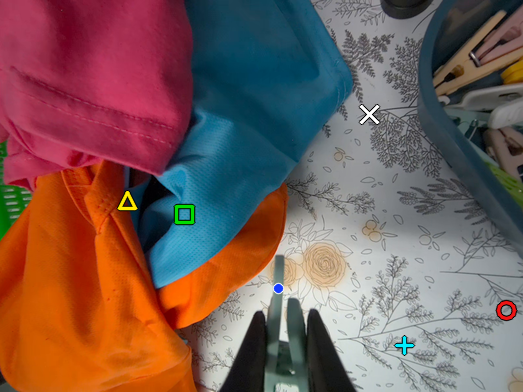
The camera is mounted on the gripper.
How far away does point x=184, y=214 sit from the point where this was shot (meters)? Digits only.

0.112

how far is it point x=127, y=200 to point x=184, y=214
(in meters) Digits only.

0.054

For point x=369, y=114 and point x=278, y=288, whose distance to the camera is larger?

point x=369, y=114

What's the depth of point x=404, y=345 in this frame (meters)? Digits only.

0.168

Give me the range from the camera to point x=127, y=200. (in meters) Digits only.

0.144

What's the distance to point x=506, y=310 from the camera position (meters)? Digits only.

0.140

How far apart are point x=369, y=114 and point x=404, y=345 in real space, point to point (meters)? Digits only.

0.181

